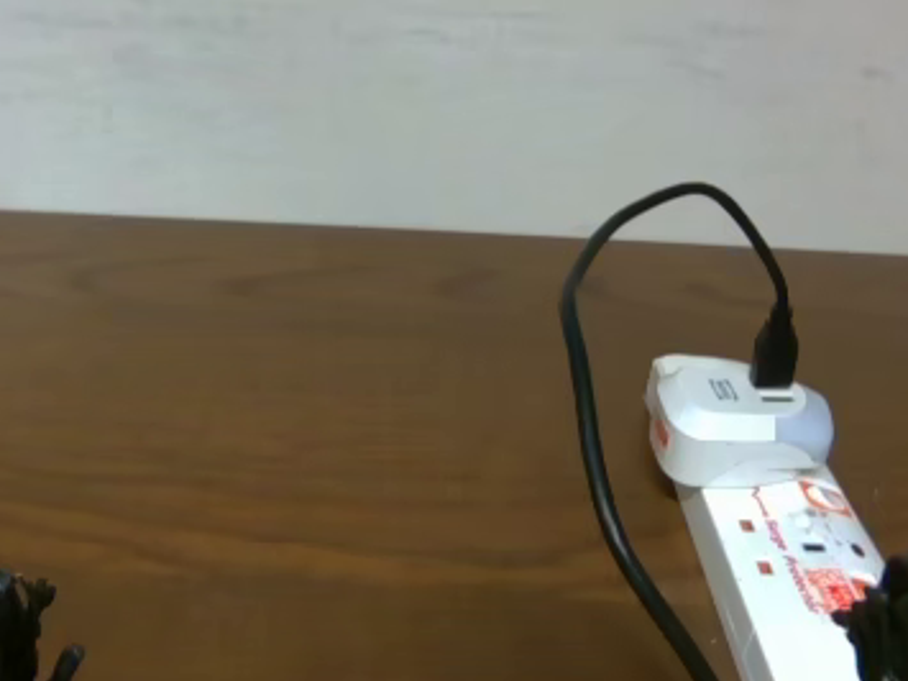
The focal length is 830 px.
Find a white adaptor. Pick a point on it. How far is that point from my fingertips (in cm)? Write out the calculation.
Where the fingertips would meet: at (430, 649), depth ≈ 9.5 cm
White adaptor: at (737, 436), depth ≈ 33.1 cm
Ahead = object depth - fingertip depth = 33.1 - 9.5 = 23.6 cm
Right of the fingertips ≈ 12.2 cm
Down from the fingertips ≈ 0.2 cm
Distance = √(ahead² + right² + down²) = √(23.6² + 12.2² + 0.2²) = 26.6 cm
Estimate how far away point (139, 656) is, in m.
0.29
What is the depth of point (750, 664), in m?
0.28
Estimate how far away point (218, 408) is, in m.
0.42
